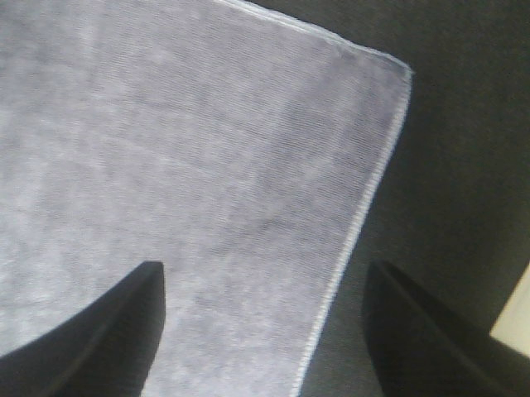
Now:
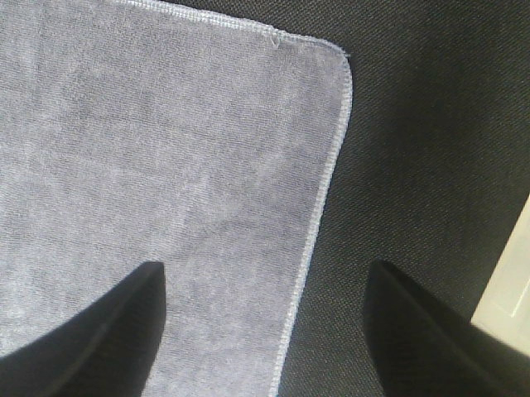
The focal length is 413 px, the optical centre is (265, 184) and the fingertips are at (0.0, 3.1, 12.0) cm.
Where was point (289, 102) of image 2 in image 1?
[344, 110]
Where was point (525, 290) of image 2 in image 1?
out of view
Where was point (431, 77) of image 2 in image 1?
[477, 101]
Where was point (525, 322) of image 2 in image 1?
out of view
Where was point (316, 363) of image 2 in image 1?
[339, 367]
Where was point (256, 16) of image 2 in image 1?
[322, 24]
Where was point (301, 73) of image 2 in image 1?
[359, 83]
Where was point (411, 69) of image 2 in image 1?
[459, 91]
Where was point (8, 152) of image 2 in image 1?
[55, 129]
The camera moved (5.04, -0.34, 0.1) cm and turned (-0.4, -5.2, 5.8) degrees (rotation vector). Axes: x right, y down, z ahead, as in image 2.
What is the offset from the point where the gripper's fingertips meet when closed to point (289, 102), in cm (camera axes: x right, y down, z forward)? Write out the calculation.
Same point in image 1: (344, 110)
Lens distortion: small
Corrected for the turn = (344, 110) rotated by (0.4, 5.2, -5.8) degrees = (375, 96)
Disparity in x = 375 - 289 = 86 px
Pixels from centre = 375 - 265 = 110 px
Depth = (focal length * move right - pixels from centre * move ahead) / disparity = (413 * 5.04 - 110 * 0.1) / 86 = (2081.52 - 11) / 86 = 2070.52 / 86 = 24.1 cm
Right of the camera = (x - centre x) * depth / focal length = (289 - 265) * 24.1 / 413 = 1.4 cm
Down from the camera = (y - centre y) * depth / focal length = (102 - 184) * 24.1 / 413 = -4.8 cm
Offset = (right, down, depth) - fingertips = (1.4, -4.8, 24.1) - (0.0, 3.1, 12.0) = (1.4, -7.9, 12.1) cm
Between the fingers? no
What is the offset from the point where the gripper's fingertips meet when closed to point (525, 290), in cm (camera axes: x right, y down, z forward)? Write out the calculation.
Same point in image 1: out of view, so can't triangulate
Depth by eye ≈ 22.5 cm
Right of the camera ≈ 14.0 cm
Down from the camera ≈ 5.7 cm
Offset = (right, down, depth) - fingertips = (14.0, 5.7, 22.5) - (0.0, 3.1, 12.0) = (14.0, 2.6, 10.5) cm
Between the fingers? no
